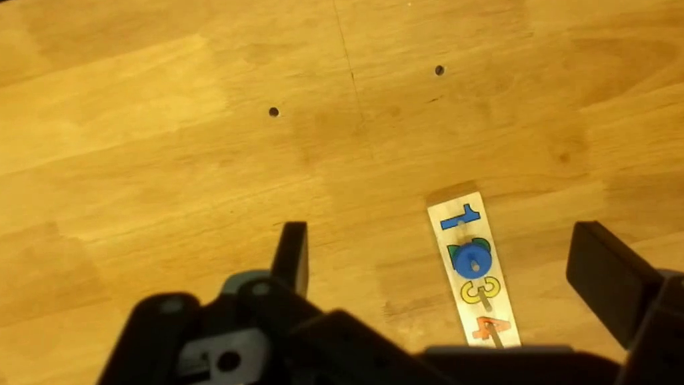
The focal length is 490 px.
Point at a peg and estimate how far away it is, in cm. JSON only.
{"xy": [474, 267], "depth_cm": 49.5}
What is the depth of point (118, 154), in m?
0.477
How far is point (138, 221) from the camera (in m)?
0.497
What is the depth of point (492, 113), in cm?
46.6
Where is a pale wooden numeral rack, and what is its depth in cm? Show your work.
Location: (469, 311)
Opposite edges: (449, 282), (500, 266)
Apparent size = √((500 − 449)² + (282 − 266)²) = 53 px
Actual size ≈ 5.5 cm
Depth = focal length × actual size / apparent size = 490 × 5.5 / 53 = 50.8 cm
